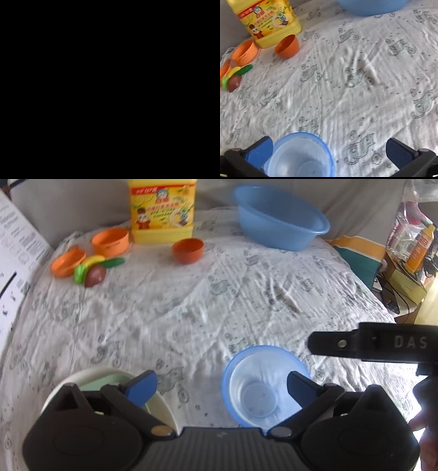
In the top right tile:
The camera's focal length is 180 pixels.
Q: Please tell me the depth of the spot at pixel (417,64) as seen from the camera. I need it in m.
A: around 0.281 meters
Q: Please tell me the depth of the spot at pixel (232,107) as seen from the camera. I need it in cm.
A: around 40.9 centimeters
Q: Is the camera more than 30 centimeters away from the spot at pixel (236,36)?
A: yes
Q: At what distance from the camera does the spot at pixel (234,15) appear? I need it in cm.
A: around 56.9 centimeters
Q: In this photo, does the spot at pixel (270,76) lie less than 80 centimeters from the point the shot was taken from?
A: yes
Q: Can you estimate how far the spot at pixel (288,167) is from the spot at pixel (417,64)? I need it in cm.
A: around 27.4 centimeters
